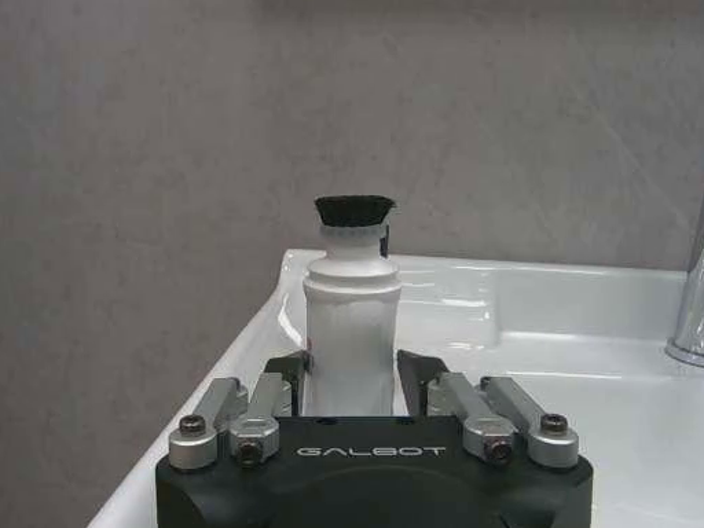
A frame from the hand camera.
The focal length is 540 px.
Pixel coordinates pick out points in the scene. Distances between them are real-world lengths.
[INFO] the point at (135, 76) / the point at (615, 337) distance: 0.569 m
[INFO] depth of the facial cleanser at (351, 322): 0.204 m
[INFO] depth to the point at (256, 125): 0.569 m
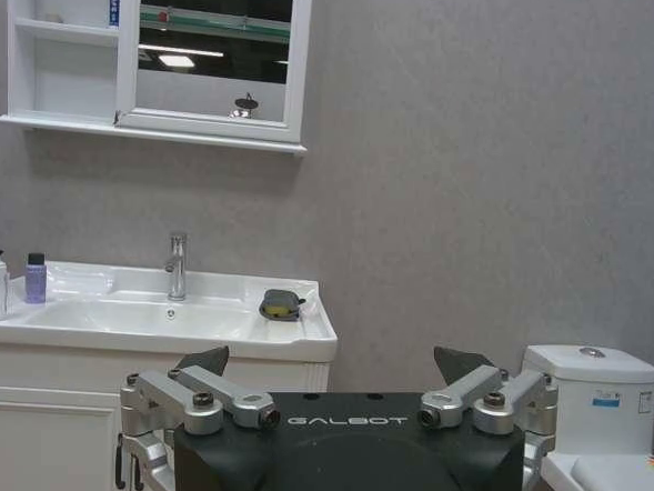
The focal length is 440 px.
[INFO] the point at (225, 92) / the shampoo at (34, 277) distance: 0.671 m
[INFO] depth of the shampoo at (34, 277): 1.019 m
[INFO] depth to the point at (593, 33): 1.306 m
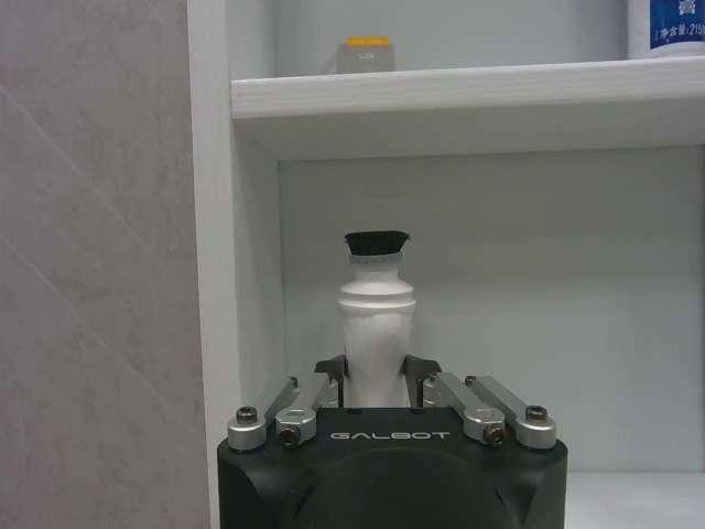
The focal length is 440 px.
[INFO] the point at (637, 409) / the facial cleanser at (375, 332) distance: 0.193 m
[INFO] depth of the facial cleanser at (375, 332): 0.213 m
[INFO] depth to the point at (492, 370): 0.281 m
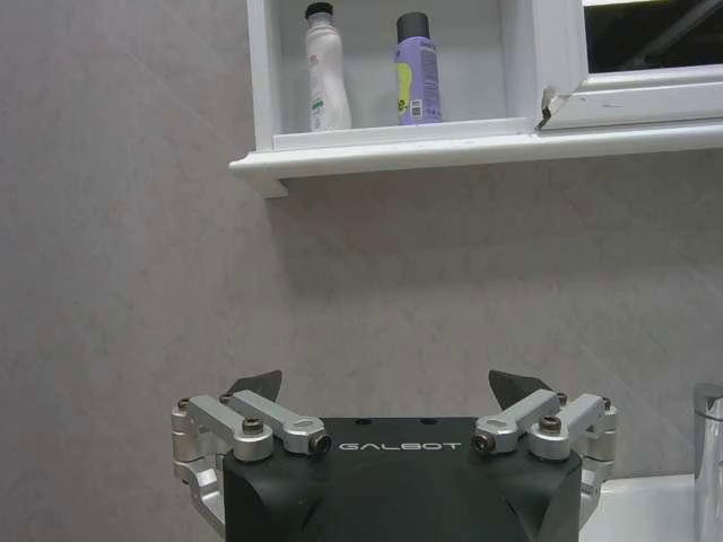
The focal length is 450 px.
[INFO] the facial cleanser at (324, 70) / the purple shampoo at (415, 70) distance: 0.095 m
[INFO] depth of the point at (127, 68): 0.550 m
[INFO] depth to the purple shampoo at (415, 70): 0.447 m
